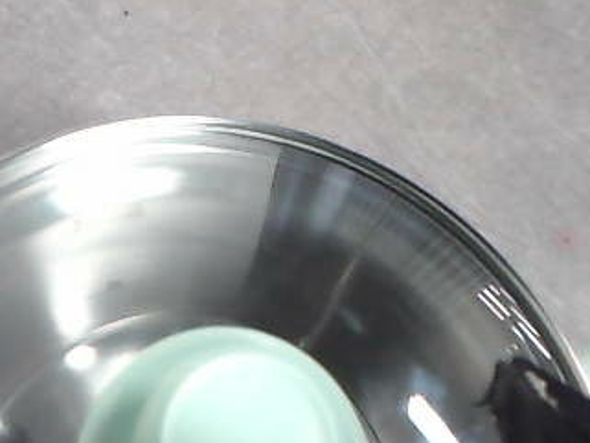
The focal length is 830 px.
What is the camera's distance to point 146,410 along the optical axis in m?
0.12

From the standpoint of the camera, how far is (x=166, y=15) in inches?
14.78

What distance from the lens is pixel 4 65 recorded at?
0.35 metres

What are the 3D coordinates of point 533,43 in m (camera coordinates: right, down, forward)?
(0.115, -0.086, 0.409)

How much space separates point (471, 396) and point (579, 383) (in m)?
0.02

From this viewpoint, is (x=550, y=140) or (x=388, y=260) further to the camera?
(x=550, y=140)

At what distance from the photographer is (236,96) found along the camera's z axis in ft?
1.20

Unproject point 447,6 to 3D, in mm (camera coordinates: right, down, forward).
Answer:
(74, -105, 409)

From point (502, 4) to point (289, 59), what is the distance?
116mm

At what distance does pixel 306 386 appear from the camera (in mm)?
124

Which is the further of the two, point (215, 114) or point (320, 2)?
point (320, 2)

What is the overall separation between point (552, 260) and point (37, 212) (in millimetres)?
248

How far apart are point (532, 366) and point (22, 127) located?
0.876 ft

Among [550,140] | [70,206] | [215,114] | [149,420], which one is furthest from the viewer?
[550,140]

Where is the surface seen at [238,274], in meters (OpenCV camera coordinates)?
(-0.014, 0.013, 0.200)

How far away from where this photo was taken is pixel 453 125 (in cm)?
38.0

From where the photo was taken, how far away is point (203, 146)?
0.18 meters

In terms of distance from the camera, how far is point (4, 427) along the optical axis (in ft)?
0.59

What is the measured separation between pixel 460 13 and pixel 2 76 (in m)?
0.22

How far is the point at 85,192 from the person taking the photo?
0.18m

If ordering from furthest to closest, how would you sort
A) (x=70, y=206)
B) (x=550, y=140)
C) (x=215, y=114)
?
(x=550, y=140) > (x=215, y=114) > (x=70, y=206)
